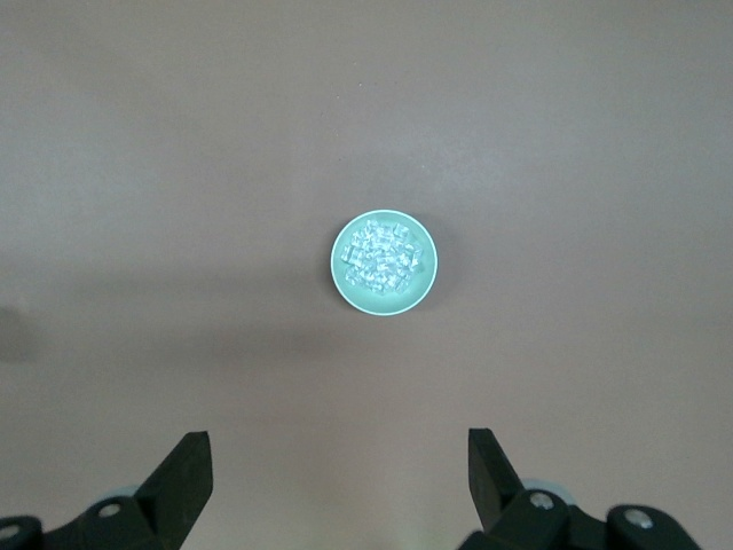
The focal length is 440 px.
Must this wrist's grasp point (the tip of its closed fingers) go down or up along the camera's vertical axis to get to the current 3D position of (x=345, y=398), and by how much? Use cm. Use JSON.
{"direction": "down", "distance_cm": 11.7}

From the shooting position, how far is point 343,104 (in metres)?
0.58

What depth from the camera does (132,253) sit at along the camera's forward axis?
615 millimetres

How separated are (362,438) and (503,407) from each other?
0.693ft

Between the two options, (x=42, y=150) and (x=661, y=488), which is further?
(x=661, y=488)

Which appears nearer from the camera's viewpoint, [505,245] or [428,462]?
[505,245]

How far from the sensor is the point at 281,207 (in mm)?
604

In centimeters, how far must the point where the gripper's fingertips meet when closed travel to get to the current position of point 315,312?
46.6

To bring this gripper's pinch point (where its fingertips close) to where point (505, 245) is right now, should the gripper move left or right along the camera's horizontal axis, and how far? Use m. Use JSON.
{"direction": "right", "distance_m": 0.198}

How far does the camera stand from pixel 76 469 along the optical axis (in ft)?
2.18

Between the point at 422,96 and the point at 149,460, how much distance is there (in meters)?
0.66

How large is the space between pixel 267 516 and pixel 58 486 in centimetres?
32.1

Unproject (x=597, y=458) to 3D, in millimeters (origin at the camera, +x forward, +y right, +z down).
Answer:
(655, 340, 271)

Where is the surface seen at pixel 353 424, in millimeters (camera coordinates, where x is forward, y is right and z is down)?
(650, -23, 217)

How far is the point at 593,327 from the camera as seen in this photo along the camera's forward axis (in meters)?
0.62

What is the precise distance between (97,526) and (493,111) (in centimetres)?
59.9

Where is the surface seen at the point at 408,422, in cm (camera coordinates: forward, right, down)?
(64.9, 5.7, 21.3)

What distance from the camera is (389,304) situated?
1.932 feet

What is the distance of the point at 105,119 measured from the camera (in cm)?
58.8

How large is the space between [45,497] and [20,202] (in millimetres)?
446

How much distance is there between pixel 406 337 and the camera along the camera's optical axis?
24.77 inches

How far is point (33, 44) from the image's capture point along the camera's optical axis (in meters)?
0.57

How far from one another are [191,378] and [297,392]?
0.507 feet

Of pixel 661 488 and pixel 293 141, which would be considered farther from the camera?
pixel 661 488

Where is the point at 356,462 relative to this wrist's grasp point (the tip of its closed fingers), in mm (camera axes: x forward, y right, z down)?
(495, -8, 217)
